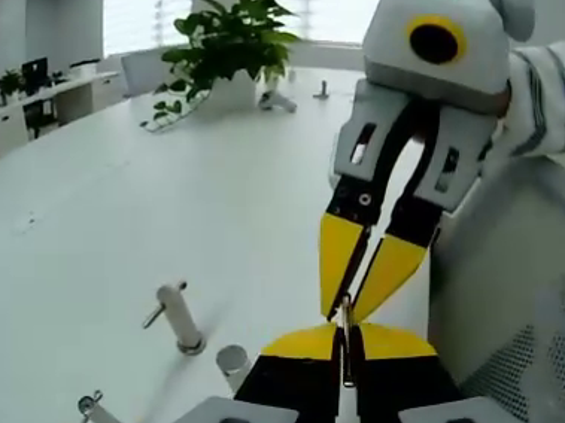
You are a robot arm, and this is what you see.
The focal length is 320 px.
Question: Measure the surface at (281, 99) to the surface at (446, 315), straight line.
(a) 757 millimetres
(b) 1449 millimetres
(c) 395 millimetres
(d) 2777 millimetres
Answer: a

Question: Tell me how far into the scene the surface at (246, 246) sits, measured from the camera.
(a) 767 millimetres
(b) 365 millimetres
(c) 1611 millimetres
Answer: b

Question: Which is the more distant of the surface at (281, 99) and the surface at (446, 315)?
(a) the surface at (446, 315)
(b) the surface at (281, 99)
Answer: b

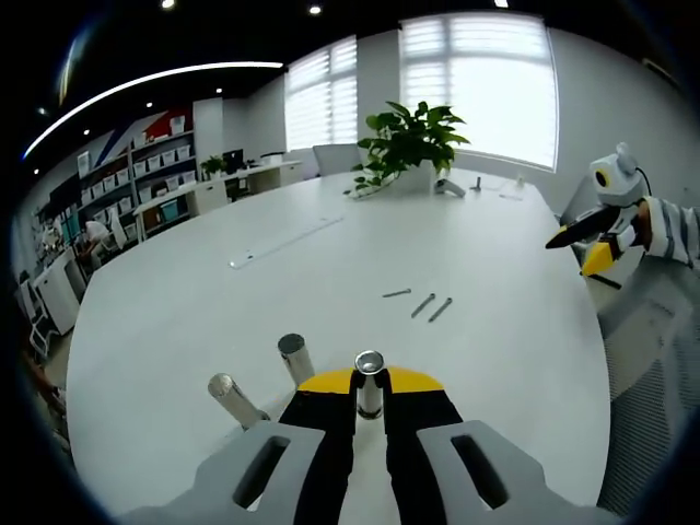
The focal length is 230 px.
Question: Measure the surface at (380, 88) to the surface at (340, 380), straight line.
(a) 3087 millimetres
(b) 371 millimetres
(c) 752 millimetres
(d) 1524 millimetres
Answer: a

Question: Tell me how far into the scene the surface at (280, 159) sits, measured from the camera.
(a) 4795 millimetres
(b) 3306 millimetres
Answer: b

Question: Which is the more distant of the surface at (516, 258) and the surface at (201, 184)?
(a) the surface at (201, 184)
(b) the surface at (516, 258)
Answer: a

